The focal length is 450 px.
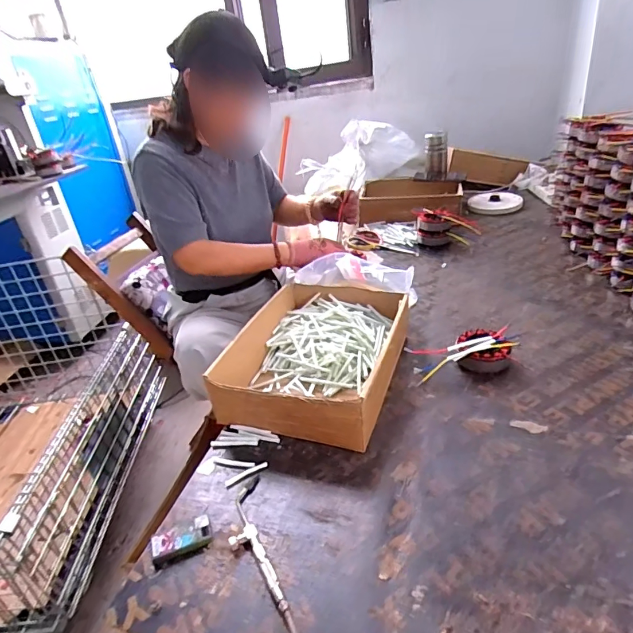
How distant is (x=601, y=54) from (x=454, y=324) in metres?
1.058

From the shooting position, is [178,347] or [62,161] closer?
[178,347]

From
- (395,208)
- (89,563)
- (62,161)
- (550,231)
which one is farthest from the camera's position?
(62,161)

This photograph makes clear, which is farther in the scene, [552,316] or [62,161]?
[62,161]

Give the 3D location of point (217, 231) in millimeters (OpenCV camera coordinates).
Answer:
(-232, -199, 1057)

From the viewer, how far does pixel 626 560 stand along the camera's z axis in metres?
0.452

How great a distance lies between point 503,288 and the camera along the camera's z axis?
964 millimetres

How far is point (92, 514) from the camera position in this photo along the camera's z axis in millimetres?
1104

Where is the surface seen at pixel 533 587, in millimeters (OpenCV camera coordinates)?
(212, 264, 440)

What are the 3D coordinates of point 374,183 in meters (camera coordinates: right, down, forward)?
(0.188, -0.428, 1.455)

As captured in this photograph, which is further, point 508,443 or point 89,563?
point 89,563

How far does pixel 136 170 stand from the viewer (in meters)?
0.996

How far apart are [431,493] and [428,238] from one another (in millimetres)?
787

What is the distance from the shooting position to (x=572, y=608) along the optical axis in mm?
421

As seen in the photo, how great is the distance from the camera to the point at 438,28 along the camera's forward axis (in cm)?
175.4

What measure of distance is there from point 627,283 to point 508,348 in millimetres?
318

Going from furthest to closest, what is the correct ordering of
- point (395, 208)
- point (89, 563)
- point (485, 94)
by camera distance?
point (485, 94)
point (395, 208)
point (89, 563)

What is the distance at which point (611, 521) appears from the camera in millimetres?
489

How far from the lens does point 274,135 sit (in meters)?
2.028

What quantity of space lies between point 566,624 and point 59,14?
246.9cm

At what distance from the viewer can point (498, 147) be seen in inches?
73.75

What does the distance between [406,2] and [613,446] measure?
1.792 m

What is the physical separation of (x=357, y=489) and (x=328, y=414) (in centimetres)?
9.8
